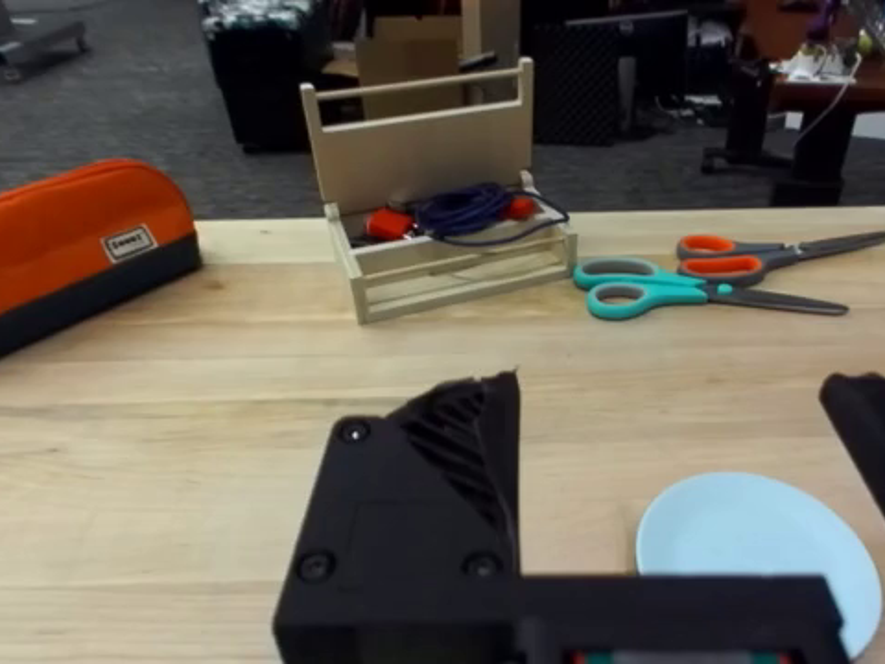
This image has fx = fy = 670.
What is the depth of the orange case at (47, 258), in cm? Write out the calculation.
Physical span: about 10.3 cm
Endpoints: (16, 189), (75, 320)
Apparent span = sqrt((75 - 16)^2 + (320 - 189)^2) = 144 px
Distance from the camera = focal length * physical span / apparent span = 670 * 10.3 / 144 = 47.9 cm
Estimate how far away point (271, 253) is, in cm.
61.3
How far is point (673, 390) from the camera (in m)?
0.447
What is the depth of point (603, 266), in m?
0.566
